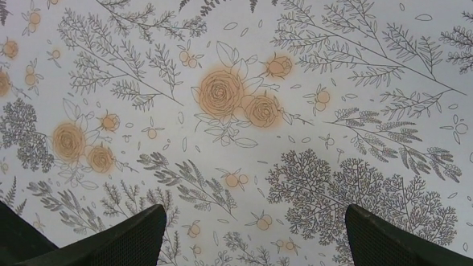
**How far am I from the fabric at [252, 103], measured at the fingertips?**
~5.7 inches

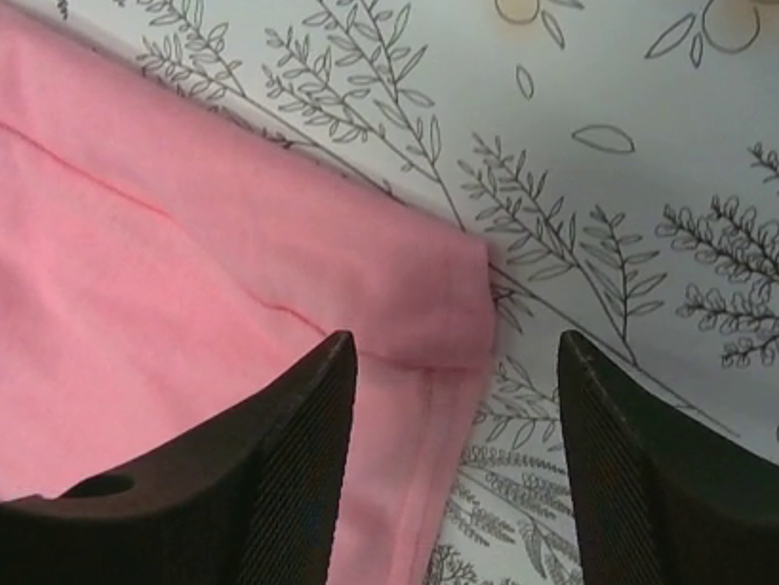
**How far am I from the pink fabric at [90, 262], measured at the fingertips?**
~4.0 inches

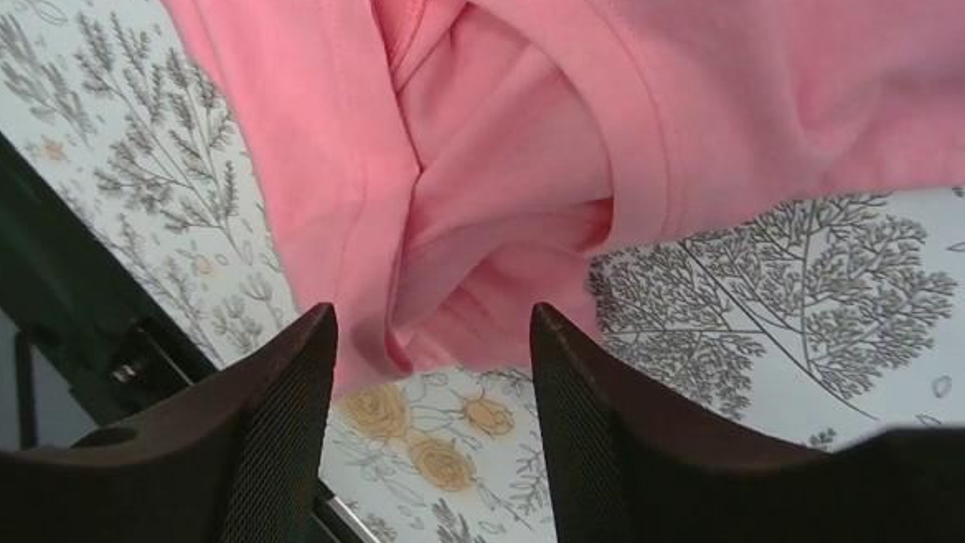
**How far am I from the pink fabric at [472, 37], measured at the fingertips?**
~3.3 inches

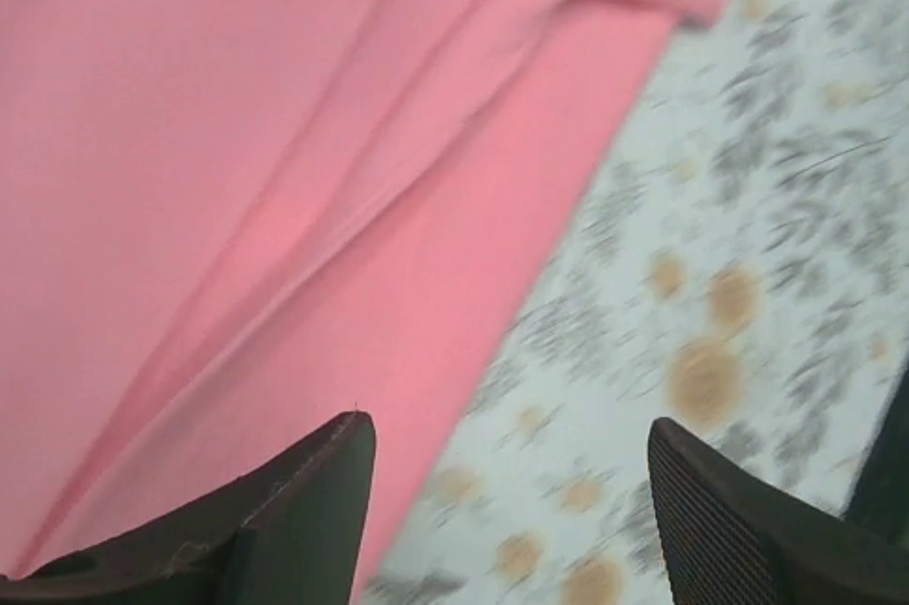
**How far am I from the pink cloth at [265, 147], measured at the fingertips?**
~6.6 inches

